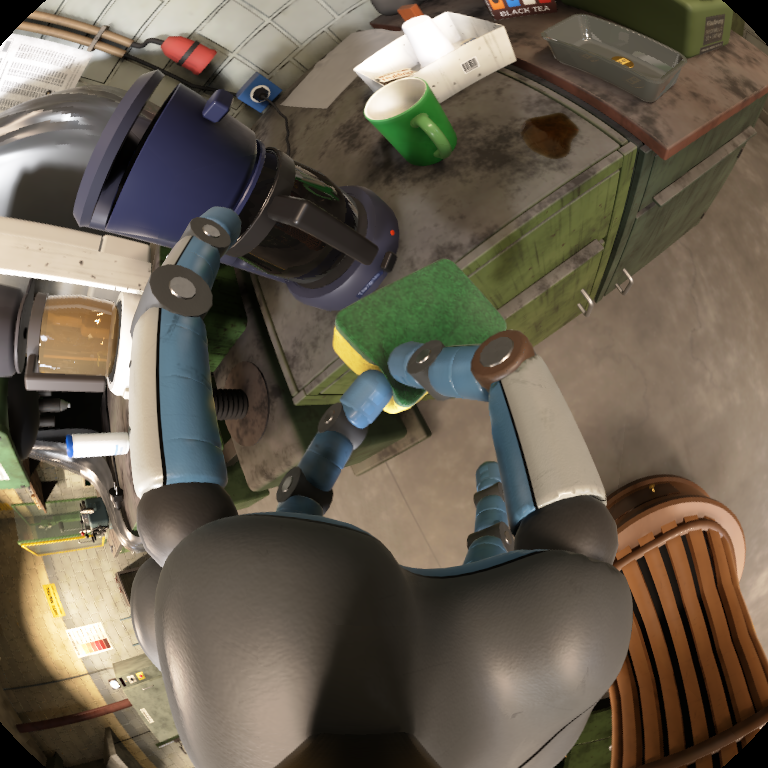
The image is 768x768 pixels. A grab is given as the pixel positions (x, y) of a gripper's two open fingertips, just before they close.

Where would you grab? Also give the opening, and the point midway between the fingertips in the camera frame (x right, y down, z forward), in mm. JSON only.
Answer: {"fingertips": [[374, 133], [445, 106]], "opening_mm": 90, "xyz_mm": [28, -297, 256]}

